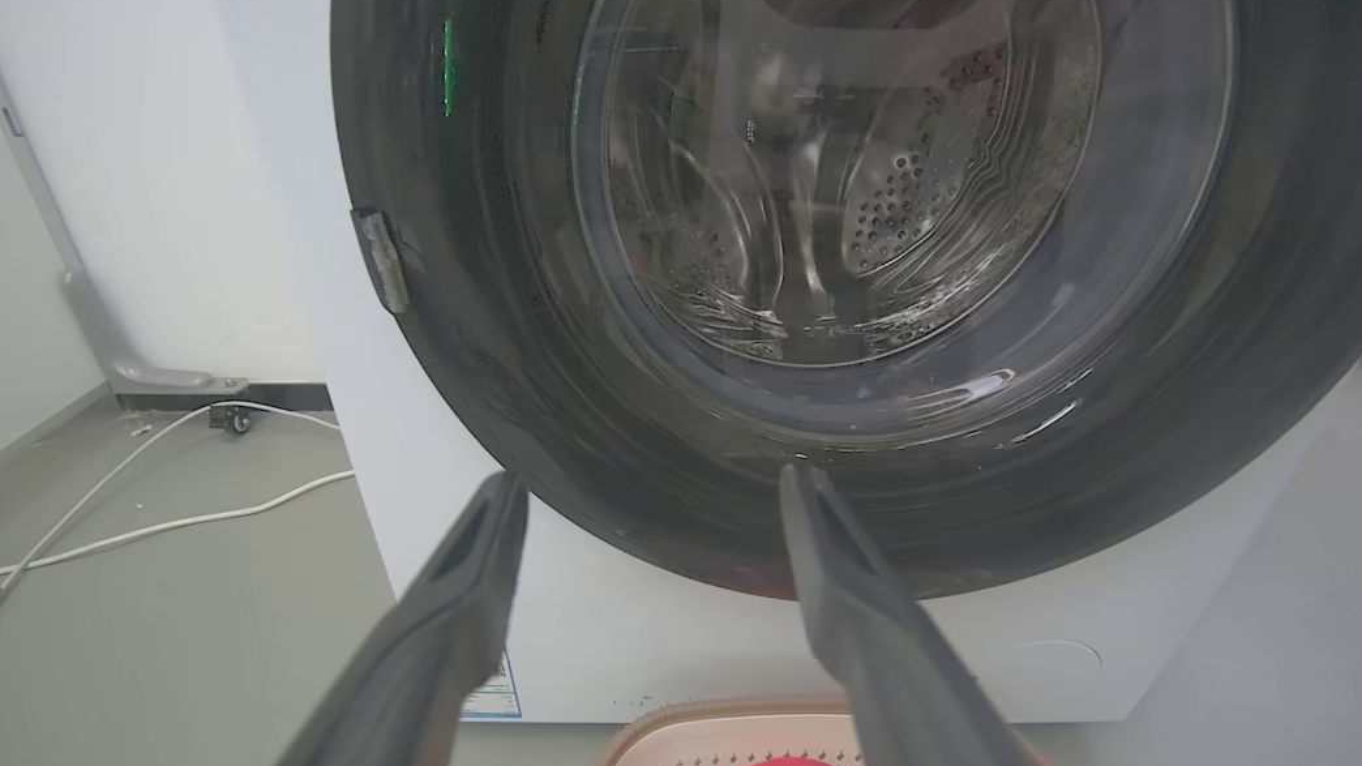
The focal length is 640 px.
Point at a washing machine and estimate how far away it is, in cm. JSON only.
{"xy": [976, 247], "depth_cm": 36.7}
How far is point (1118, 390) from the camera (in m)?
0.336
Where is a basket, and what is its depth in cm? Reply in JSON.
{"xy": [685, 745], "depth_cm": 43.8}
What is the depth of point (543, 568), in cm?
44.3
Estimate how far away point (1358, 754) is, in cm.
54.9
